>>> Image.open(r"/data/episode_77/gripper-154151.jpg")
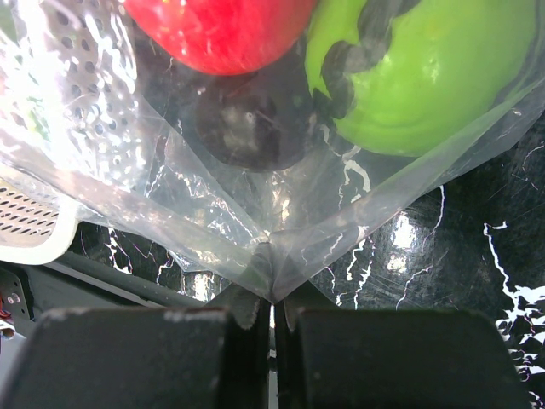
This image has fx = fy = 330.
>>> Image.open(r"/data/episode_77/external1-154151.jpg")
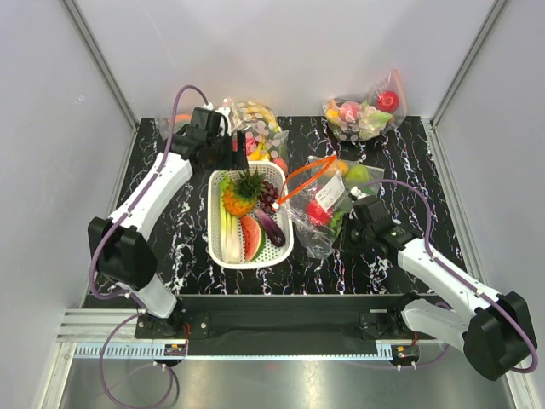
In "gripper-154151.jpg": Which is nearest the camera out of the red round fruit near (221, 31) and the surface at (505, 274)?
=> red round fruit near (221, 31)
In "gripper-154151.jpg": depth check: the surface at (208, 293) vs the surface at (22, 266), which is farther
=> surface at (22, 266)
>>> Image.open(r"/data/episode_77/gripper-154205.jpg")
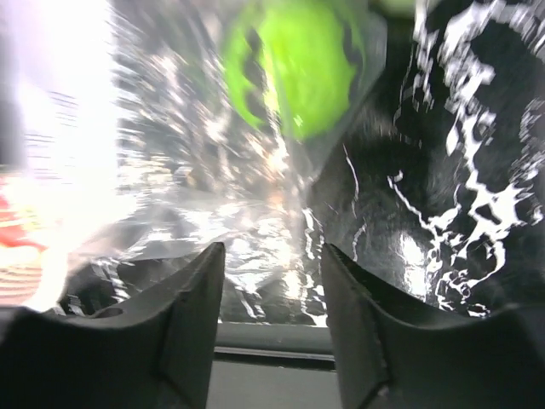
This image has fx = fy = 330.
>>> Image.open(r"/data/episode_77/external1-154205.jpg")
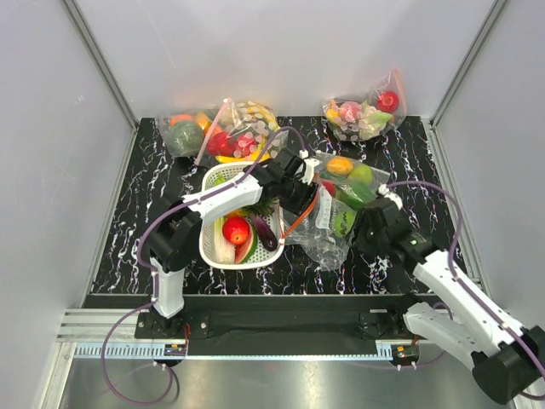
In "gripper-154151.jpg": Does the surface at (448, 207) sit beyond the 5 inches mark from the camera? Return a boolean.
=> true
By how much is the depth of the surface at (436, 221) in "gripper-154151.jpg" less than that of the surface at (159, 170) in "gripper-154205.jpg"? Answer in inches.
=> 4.4
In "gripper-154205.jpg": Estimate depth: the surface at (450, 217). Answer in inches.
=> 9.0
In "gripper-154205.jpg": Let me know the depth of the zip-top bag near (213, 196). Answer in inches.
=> 11.5
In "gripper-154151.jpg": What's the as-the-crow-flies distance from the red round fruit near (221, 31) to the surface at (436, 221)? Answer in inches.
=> 6.0
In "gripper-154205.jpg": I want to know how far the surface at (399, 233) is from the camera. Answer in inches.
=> 9.6
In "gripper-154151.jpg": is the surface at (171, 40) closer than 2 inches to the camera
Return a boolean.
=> false
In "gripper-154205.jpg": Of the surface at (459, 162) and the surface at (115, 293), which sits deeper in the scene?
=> surface at (115, 293)
